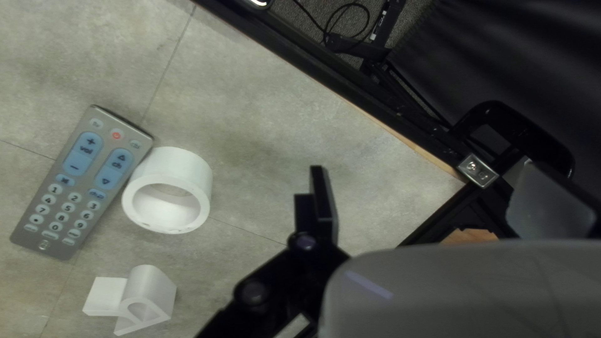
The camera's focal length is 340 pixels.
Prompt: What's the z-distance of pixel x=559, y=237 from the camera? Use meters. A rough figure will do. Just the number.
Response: 0.12

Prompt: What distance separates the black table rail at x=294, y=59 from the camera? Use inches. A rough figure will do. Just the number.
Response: 10

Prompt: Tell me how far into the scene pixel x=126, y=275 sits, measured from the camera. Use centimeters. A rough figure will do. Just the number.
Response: 36

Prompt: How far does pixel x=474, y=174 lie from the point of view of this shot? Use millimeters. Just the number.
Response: 322

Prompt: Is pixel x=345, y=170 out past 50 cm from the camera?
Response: No

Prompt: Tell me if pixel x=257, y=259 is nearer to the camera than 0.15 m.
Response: No

